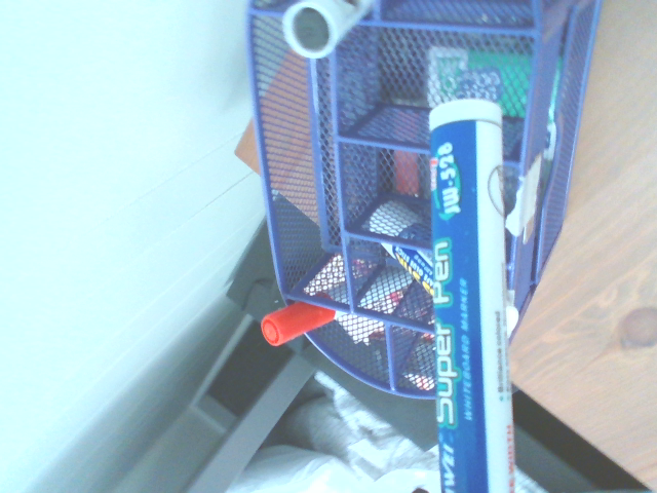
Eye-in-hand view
Judge whether the surface at (x=626, y=51) lies more than 5 in away from the camera.
Yes
30 in — is the surface at (x=597, y=288) closer than that to the camera?
Yes
Depth estimate for the surface at (x=605, y=181), please. Measure in inches. Just the number.
12.5
